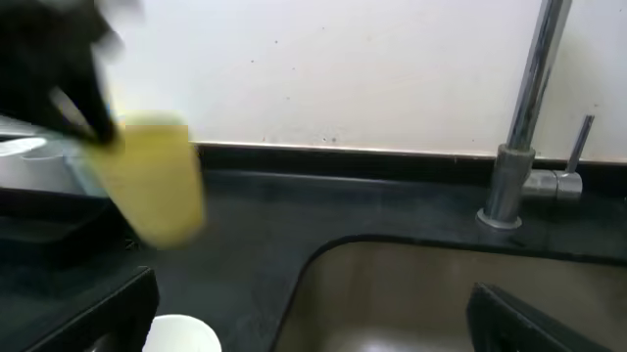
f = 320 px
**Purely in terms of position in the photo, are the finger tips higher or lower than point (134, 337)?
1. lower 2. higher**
2.

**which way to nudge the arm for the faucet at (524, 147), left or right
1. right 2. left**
1.

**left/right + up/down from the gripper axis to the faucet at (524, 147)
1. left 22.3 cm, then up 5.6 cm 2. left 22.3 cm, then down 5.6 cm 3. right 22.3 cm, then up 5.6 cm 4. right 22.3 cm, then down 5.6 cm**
4.

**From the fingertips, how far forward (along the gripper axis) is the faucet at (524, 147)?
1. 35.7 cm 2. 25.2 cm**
2.

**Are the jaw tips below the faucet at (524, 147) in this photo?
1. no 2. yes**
2.

